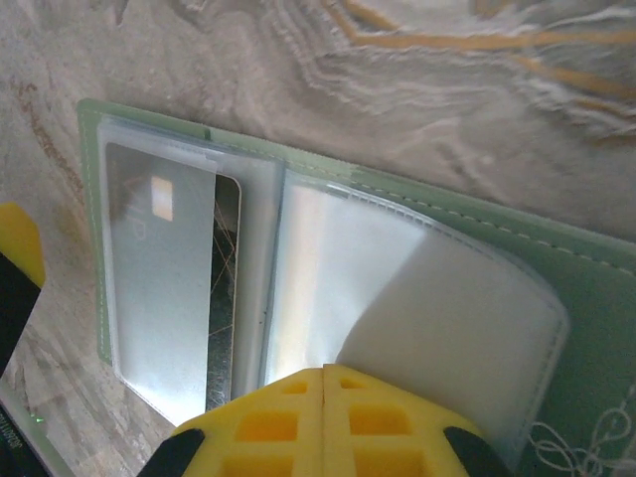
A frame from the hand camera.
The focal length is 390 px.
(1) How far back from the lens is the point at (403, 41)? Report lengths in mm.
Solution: 72 mm
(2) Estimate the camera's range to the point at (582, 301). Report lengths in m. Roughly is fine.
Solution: 0.06 m
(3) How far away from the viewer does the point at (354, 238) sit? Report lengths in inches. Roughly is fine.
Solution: 3 in
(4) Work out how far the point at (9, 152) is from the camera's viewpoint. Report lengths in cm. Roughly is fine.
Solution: 19 cm
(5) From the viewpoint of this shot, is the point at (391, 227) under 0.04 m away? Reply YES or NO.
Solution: NO
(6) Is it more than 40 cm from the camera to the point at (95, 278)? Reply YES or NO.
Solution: NO
